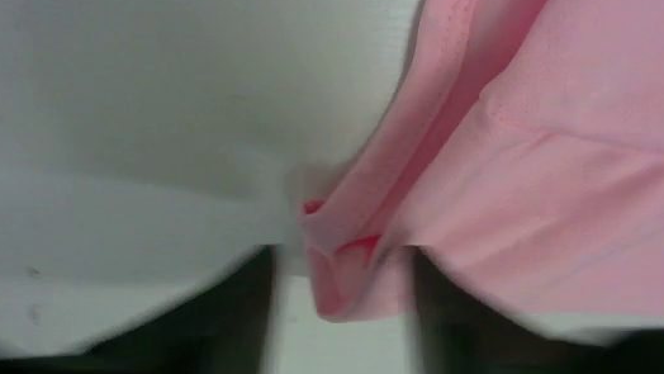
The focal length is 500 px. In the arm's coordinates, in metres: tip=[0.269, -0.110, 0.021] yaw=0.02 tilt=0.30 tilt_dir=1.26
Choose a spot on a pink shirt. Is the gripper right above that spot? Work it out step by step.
Pink shirt: pixel (344, 269)
Spot straight below the gripper: (329, 216)
Offset right in the image: about 0.004 m
Offset up in the image: about -0.022 m
Image right, in the arm's axes = (cos(yaw), sin(yaw)) = (cos(0.02), sin(0.02)) = (1.000, 0.020)
Image up, in the arm's axes = (-sin(yaw), cos(yaw)) = (-0.020, 1.000)
Move = offset right * image right + offset up * image up = 0.004 * (1.000, 0.020) + (-0.022) * (-0.020, 1.000) = (0.004, -0.022) m
New position = tip + move = (0.269, -0.110) + (0.004, -0.022) = (0.273, -0.132) m
Distance to move = sqrt(0.004^2 + (-0.022)^2) = 0.022 m
Lined up (within 0.02 m)? 0.022 >= 0.02, so no
